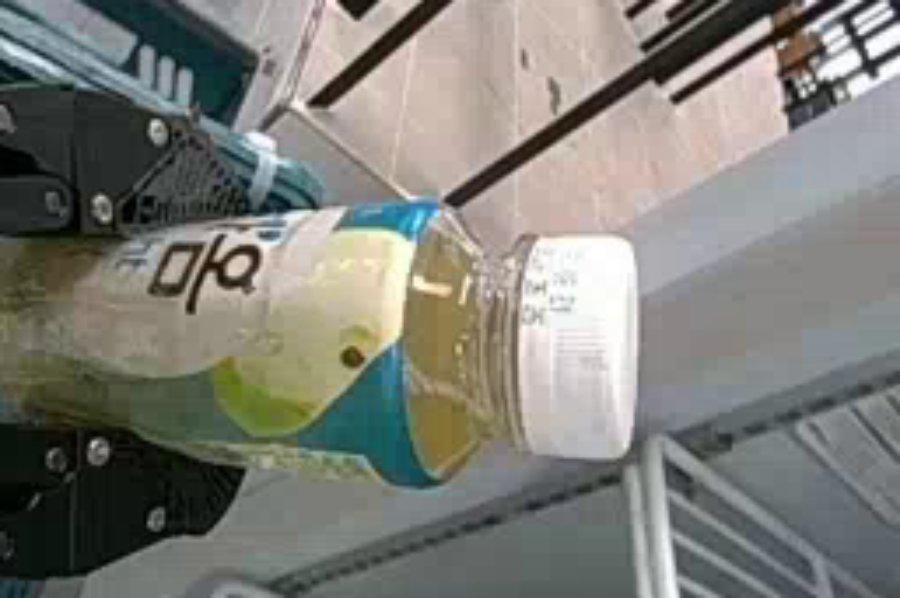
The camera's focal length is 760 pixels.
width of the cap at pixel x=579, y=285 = 2 cm
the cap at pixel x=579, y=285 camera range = 13 cm
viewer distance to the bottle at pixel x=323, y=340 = 13 cm
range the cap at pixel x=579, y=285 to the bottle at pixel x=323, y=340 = 4 cm
